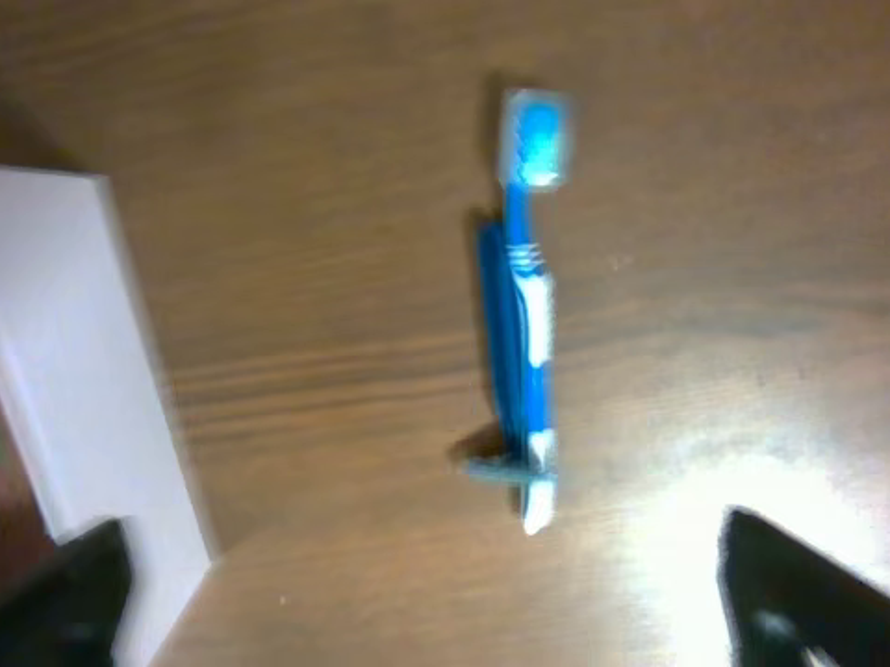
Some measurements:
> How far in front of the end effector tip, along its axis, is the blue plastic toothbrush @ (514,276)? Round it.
17 centimetres
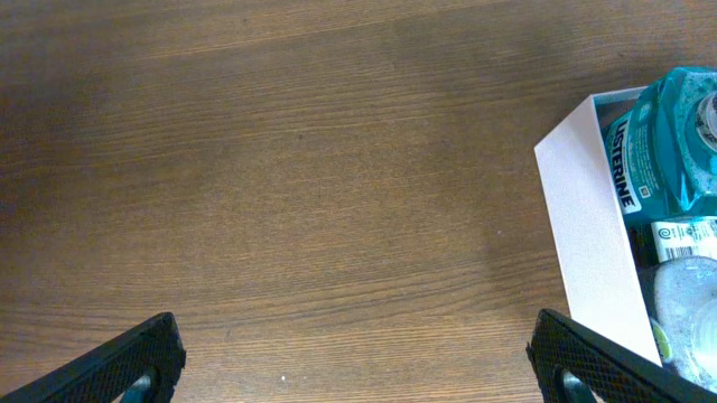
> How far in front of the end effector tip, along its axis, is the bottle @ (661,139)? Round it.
11 centimetres
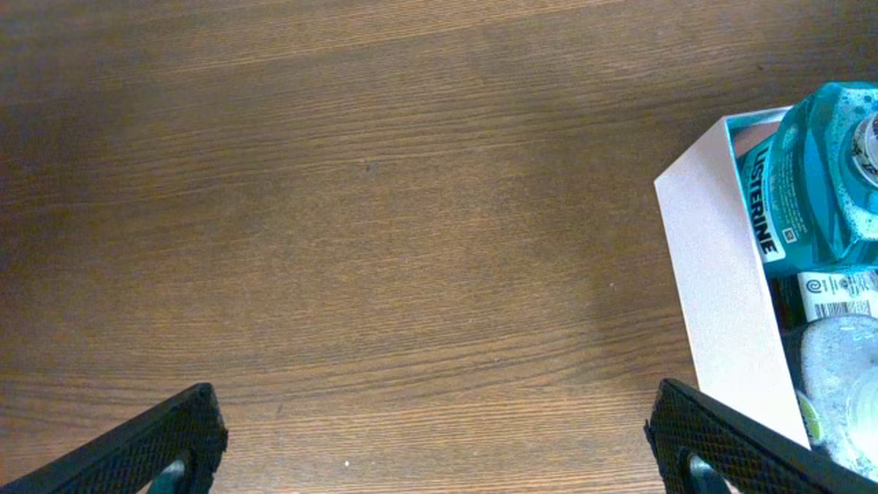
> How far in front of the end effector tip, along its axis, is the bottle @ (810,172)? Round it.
10 centimetres
